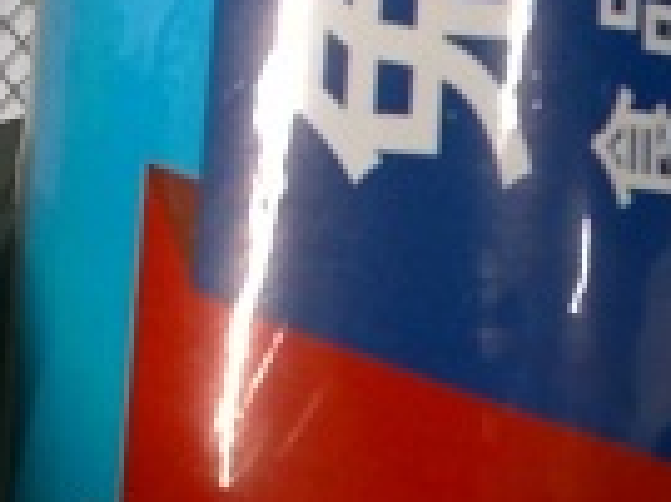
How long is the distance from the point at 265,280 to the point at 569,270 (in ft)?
0.056

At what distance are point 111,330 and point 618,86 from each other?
0.034m

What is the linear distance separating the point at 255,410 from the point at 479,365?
13 mm

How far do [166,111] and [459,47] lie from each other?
18 mm

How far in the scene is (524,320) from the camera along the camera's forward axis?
0.062 metres

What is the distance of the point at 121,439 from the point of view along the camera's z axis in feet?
0.217

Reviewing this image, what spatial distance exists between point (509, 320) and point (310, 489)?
1.4cm

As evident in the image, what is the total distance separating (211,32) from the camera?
64mm

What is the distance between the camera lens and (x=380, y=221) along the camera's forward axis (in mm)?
62

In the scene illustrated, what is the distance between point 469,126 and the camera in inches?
2.43

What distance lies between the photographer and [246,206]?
0.063 m

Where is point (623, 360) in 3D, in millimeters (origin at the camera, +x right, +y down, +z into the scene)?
(16, 6, 63)

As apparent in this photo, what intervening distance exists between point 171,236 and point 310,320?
0.010m

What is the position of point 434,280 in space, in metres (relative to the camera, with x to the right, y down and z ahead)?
(0.005, 0.002, 0.061)

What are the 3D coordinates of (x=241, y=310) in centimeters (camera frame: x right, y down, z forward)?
(-0.6, 0.3, 6.3)

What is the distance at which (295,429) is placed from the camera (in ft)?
0.203

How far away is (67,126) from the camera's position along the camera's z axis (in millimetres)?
70

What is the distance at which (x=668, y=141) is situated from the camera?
64 mm
